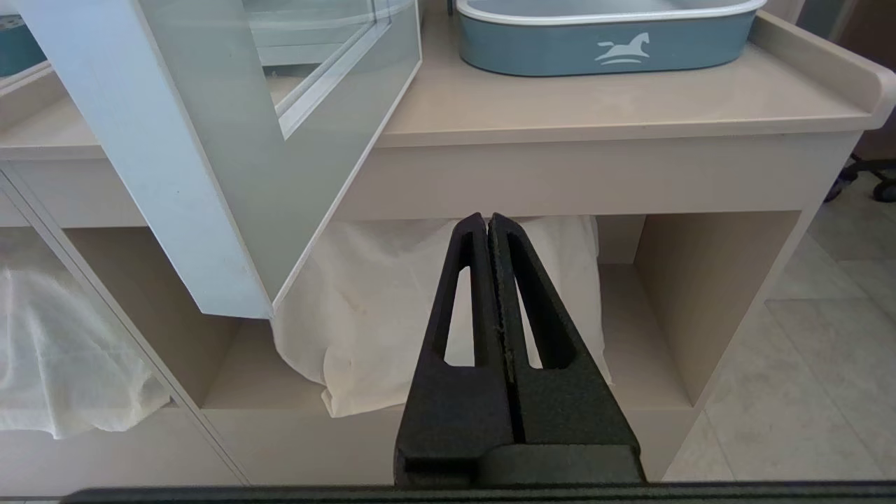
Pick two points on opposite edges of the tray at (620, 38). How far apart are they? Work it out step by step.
Actual size: about 31.1 cm
Edges: (459, 38), (747, 38)
Apparent size = 747 - 459 = 288 px
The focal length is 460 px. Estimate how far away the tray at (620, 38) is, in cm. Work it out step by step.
Distance = focal length * actual size / apparent size = 460 * 31.1 / 288 = 49.7 cm
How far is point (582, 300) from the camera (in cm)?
69.8
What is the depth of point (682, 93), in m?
0.443
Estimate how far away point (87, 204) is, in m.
0.481
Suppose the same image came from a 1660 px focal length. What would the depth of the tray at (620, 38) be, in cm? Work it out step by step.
Distance = focal length * actual size / apparent size = 1660 * 31.1 / 288 = 179.3 cm
